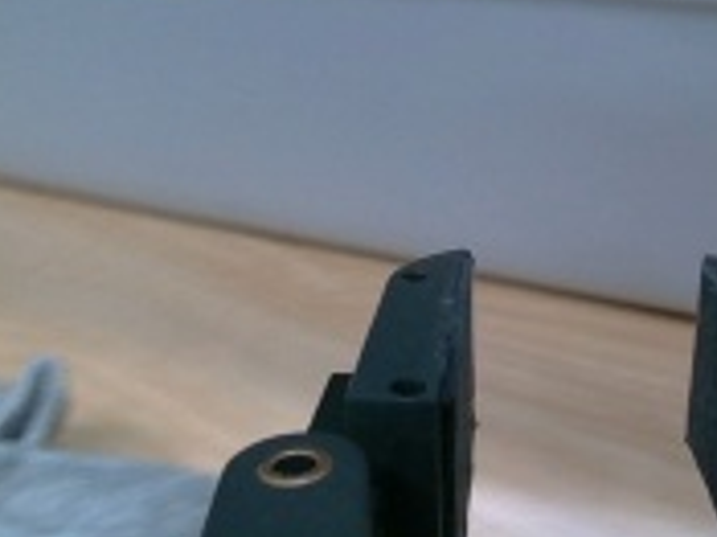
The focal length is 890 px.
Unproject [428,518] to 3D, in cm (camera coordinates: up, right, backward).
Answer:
(-2.1, 0.6, -7.5)

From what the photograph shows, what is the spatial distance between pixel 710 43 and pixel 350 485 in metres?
0.09

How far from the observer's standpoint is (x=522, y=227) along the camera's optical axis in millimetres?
178

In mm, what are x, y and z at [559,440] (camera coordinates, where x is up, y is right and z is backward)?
(-33, 38, -165)

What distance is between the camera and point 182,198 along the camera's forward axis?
0.758 ft

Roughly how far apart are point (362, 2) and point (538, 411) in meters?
0.08

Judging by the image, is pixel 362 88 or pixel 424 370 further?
pixel 362 88

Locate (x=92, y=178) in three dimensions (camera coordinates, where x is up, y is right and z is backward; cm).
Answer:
(2.3, -6.6, -24.3)

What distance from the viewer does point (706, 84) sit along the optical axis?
132 millimetres

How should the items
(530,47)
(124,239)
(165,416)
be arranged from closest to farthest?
(530,47), (165,416), (124,239)

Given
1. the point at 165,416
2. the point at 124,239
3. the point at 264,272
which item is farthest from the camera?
the point at 124,239

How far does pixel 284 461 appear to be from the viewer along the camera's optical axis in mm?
71

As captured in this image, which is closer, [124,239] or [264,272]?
[264,272]

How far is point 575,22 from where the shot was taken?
5.34 inches

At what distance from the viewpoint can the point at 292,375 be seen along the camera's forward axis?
0.19 meters

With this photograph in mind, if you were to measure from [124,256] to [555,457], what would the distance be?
12.5cm

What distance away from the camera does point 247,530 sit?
0.209ft

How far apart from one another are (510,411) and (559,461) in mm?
15

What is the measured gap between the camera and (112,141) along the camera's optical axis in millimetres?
225

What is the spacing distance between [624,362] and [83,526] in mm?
104

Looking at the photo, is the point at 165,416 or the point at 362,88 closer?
the point at 362,88

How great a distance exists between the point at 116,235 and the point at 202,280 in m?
0.03

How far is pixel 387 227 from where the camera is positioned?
20.0 cm
